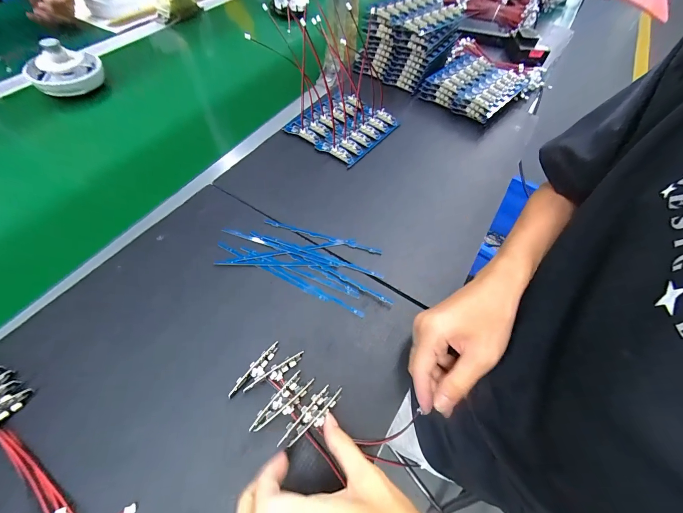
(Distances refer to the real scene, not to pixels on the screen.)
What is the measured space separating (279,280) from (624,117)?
36.7 cm

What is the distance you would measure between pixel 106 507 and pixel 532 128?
2.590 ft

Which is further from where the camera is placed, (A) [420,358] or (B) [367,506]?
(A) [420,358]

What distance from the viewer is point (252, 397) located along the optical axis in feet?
0.962

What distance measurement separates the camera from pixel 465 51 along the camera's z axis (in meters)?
0.643

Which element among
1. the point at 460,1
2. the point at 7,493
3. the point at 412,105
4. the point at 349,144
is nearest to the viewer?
the point at 7,493

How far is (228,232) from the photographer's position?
15.45 inches

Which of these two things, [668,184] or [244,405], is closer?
[668,184]

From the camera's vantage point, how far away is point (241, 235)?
0.393m

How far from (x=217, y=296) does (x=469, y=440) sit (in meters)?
0.372

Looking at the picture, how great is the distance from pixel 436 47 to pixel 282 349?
0.588m

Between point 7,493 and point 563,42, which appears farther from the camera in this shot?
point 563,42

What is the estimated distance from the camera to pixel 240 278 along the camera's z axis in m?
0.364

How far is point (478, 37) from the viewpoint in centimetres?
68.6

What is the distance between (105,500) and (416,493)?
854 mm

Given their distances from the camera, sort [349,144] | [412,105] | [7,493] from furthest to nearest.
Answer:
[412,105] > [349,144] > [7,493]

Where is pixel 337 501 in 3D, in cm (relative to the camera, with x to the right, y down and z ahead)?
(-0.2, 15.5, 19.2)

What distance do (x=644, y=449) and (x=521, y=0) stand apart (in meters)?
0.958

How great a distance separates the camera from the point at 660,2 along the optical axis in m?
1.042

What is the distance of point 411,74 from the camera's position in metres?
0.580

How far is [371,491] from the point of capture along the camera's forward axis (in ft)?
0.686

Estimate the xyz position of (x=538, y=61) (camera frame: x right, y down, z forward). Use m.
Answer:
(0.434, -0.430, 0.668)

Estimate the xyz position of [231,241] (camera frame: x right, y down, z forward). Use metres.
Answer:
(-0.141, -0.019, 0.385)
